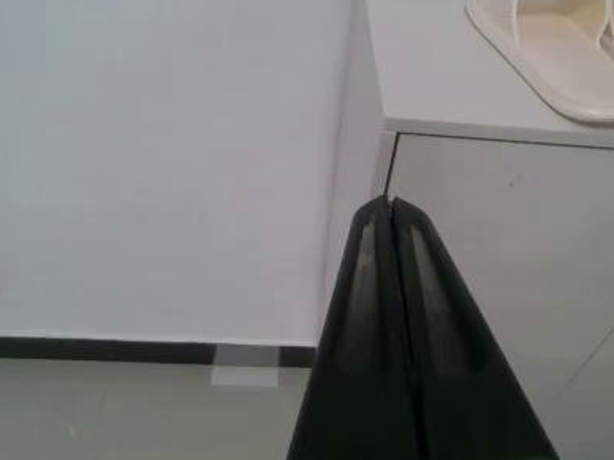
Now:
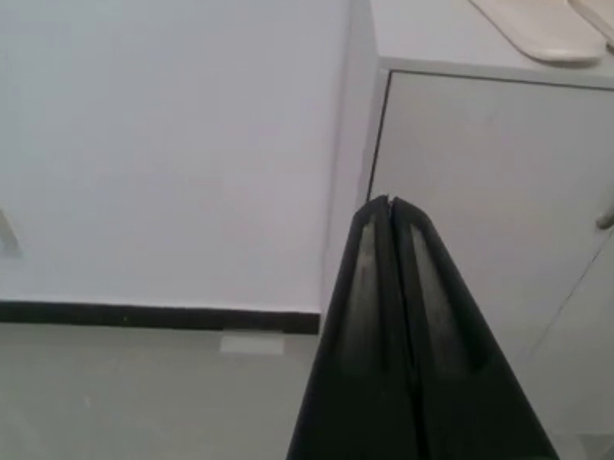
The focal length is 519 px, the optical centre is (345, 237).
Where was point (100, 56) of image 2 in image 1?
[74, 86]
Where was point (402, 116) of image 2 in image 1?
[411, 182]
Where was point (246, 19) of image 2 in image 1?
[234, 48]
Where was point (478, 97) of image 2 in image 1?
[500, 161]
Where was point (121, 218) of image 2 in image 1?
[102, 254]
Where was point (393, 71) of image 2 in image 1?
[400, 134]
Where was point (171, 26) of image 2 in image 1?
[152, 54]
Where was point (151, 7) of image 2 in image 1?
[129, 34]
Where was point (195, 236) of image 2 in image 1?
[182, 271]
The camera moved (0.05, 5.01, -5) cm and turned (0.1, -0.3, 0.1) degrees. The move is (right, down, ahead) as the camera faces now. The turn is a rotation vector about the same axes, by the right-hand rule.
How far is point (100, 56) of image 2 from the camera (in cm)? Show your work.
In image 1: (74, 86)
Lens distortion: small
Without the rotation = (74, 86) rotated by (-0.1, 0.3, -0.1) degrees = (77, 88)
Shift in y = 88 − 56 = 32 px
Pixels from centre = 88 − 237 = -149 px
Depth = (focal length × move down − pixels from centre × move ahead) / shift = (519 × 5.01 − (-149) × (-5)) / 32 = (2600.19 − 745) / 32 = 1855.19 / 32 = 58.0 cm
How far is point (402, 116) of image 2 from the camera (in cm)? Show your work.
In image 1: (411, 182)
Lens distortion: small
Without the rotation = (411, 182) rotated by (-0.1, 0.3, -0.1) degrees = (414, 183)
Shift in y = 183 − 116 = 67 px
Pixels from centre = 183 − 237 = -54 px
Depth = (focal length × move down − pixels from centre × move ahead) / shift = (519 × 5.01 − (-54) × (-5)) / 67 = (2600.19 − 270) / 67 = 2330.19 / 67 = 34.8 cm
